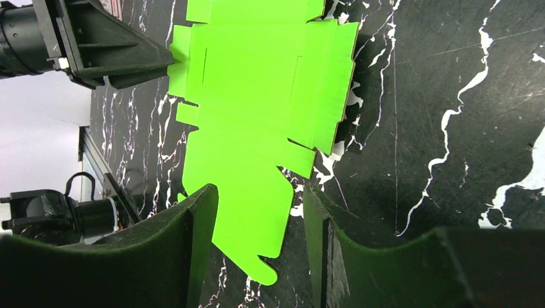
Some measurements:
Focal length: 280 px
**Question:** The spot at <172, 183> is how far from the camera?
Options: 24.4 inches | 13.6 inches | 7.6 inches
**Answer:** 13.6 inches

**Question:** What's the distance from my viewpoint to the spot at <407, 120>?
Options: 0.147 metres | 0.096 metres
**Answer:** 0.147 metres

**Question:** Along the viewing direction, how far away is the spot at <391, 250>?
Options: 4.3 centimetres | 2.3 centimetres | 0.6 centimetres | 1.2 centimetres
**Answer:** 4.3 centimetres

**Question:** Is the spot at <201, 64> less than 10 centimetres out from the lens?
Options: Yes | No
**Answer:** No

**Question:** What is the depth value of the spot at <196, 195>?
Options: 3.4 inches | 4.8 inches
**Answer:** 4.8 inches

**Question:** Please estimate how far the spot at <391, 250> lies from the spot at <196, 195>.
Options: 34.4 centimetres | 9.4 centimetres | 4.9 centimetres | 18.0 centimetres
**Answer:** 9.4 centimetres

